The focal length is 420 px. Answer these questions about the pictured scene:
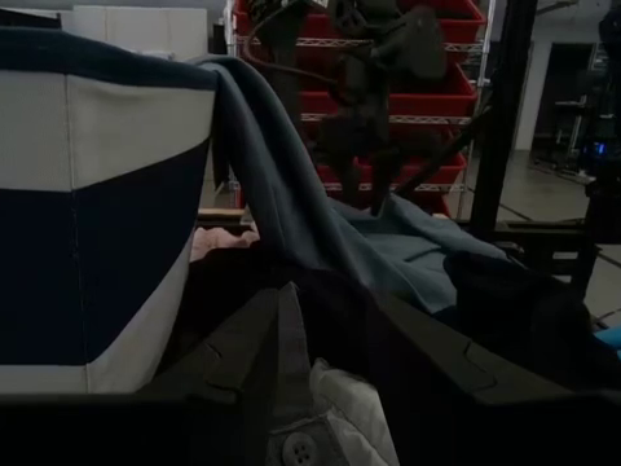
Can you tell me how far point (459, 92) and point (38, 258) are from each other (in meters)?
2.27

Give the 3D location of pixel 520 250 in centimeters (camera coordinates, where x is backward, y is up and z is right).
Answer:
(-78.8, -3.2, 38.6)

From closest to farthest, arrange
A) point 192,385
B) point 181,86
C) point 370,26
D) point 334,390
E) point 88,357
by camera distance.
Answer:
point 192,385 → point 88,357 → point 181,86 → point 334,390 → point 370,26

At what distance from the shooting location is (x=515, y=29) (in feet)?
2.22

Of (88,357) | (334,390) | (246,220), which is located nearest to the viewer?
(88,357)

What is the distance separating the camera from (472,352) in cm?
7.2

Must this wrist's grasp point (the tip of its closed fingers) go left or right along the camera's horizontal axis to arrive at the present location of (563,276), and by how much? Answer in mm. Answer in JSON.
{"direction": "right", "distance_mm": 484}

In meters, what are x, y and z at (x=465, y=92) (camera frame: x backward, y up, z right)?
(-2.105, 0.692, 0.759)

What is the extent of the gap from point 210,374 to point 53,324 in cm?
10.2

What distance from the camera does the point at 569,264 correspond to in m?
0.82

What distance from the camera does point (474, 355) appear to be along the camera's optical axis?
0.234ft

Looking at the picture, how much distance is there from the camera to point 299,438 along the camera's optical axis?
0.18m

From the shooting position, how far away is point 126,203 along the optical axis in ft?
0.50

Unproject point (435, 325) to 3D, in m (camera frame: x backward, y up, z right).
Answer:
(-0.084, -0.018, 0.025)

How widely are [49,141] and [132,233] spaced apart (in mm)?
56

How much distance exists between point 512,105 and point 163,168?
27.47 inches

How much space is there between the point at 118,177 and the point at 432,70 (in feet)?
1.33

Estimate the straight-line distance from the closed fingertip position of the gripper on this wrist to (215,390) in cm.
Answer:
5.5

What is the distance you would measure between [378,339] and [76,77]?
10.4cm

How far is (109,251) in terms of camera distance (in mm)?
146

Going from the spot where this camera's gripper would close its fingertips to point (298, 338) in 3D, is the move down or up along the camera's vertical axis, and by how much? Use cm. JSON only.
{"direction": "down", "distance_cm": 3.3}

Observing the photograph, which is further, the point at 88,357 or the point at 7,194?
the point at 88,357

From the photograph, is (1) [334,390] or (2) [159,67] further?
(1) [334,390]

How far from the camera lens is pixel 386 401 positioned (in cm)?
9.3

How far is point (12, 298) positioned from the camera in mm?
129

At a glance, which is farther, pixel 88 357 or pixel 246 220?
pixel 246 220

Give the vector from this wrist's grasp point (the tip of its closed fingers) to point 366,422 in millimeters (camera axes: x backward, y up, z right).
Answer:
(-106, -78, 24)
